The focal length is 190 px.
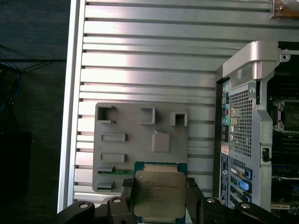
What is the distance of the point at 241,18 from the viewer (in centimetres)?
44.5

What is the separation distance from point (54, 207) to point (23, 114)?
0.680m

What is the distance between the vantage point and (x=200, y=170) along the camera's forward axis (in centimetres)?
43.3

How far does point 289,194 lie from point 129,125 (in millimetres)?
386

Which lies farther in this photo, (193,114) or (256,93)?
(193,114)

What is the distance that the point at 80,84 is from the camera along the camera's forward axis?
1.470 ft

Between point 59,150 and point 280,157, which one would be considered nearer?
point 280,157

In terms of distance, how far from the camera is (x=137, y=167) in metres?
0.173

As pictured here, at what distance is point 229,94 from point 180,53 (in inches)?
5.99

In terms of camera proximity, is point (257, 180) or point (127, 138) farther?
point (127, 138)

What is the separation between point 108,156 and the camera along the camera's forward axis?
16.59 inches

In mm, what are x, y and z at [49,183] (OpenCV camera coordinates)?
(-678, 475, 1259)

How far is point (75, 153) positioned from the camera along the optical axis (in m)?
0.439

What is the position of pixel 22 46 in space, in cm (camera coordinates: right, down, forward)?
(-91.2, -49.3, 132.8)

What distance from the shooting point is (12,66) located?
119.7cm

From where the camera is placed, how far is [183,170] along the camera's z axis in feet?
0.548

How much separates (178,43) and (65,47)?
1136mm
